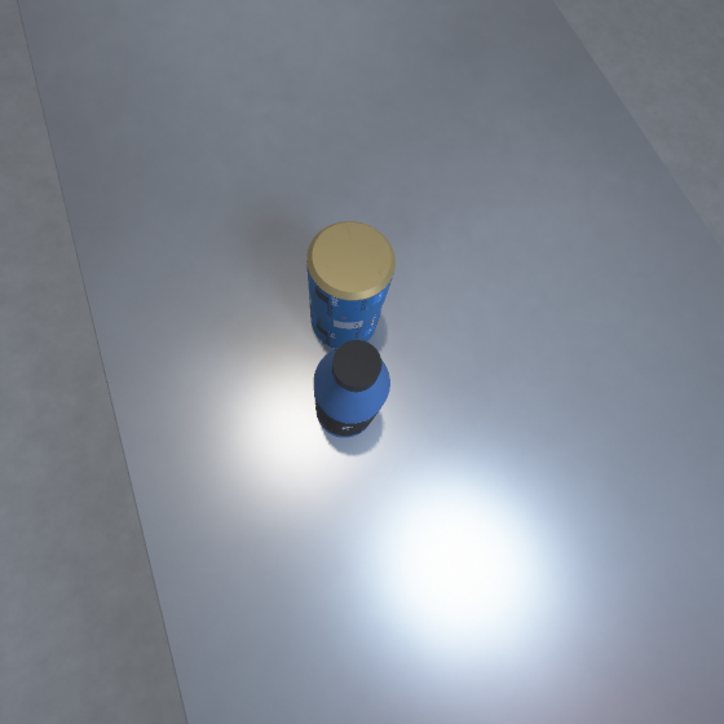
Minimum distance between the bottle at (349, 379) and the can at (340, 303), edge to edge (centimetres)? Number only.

3.0

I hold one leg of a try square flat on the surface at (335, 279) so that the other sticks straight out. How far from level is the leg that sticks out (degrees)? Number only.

89

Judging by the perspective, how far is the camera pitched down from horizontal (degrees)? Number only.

72

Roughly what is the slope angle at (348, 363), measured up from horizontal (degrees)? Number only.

0

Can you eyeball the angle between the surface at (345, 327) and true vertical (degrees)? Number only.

0

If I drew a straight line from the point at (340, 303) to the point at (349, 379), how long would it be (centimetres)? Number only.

7.9

